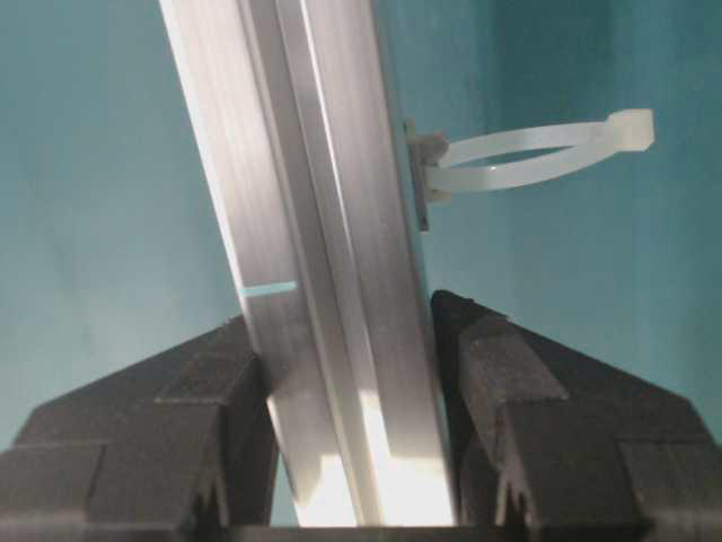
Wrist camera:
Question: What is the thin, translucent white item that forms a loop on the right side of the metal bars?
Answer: A plastic cable tie

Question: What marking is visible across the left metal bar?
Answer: A short, pale teal stripe

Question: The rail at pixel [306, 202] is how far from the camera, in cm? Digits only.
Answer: 11.0

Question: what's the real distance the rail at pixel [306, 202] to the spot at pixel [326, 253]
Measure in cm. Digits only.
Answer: 0.9

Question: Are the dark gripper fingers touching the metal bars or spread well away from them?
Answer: The dark gripper fingers appear closed in against the metal bars.

